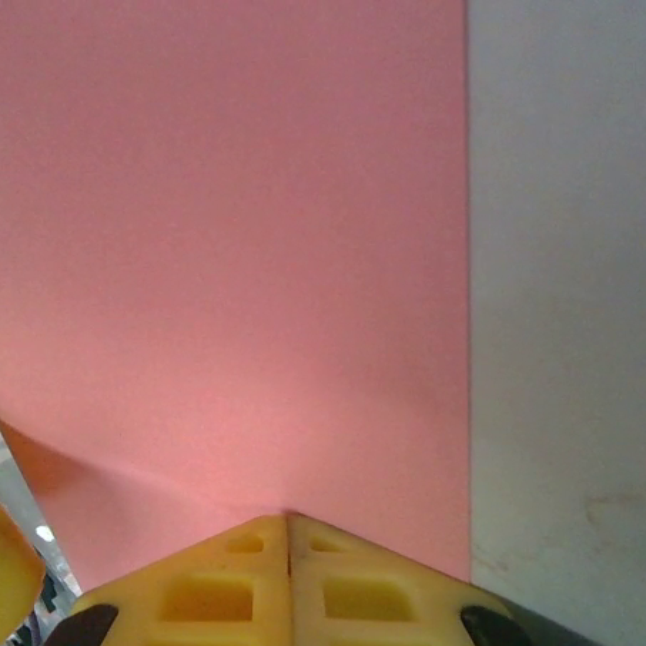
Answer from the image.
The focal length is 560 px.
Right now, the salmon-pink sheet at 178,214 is 2.2 inches from the gripper tips.
